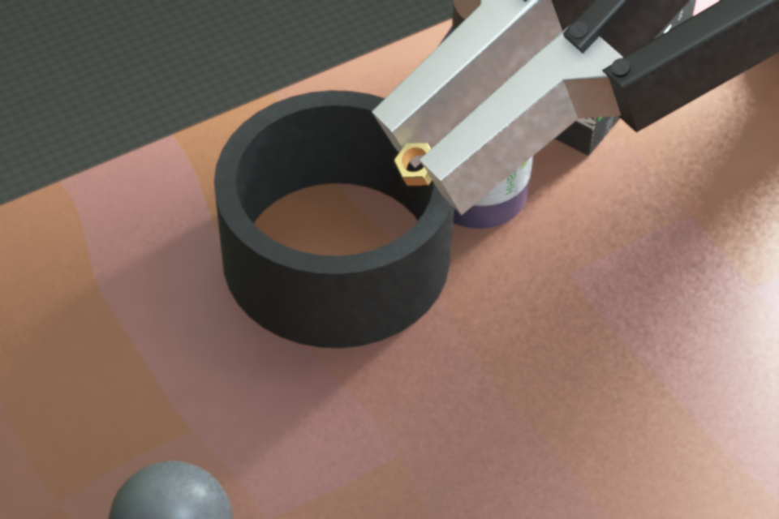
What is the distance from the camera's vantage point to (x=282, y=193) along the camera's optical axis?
666 millimetres

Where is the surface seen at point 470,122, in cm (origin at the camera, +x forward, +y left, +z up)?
(39.3, -2.0, 3.4)

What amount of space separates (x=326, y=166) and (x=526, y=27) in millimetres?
266

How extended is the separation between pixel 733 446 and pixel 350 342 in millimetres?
151

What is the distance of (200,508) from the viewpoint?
1.751ft

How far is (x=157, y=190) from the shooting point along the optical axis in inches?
26.33

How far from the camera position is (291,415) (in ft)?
1.976

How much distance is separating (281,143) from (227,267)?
0.056 metres

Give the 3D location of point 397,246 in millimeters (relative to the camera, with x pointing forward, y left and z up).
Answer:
(591, -3, 5)

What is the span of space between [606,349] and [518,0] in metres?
0.249

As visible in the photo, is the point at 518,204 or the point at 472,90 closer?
the point at 472,90

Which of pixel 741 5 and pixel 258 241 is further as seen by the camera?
pixel 258 241

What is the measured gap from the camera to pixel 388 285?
597 mm

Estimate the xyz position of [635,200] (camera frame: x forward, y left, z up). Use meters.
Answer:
(0.670, -0.103, 0.025)

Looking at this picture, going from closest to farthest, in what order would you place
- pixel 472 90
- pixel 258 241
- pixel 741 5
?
1. pixel 741 5
2. pixel 472 90
3. pixel 258 241

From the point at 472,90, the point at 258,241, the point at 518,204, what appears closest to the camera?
the point at 472,90

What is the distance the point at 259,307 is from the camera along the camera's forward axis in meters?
0.617

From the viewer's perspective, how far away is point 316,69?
1711 mm

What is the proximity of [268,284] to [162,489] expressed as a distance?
0.100 meters

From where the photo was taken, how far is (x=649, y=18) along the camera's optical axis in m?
0.405

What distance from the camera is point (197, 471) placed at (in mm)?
545

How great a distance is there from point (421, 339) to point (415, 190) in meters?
0.064
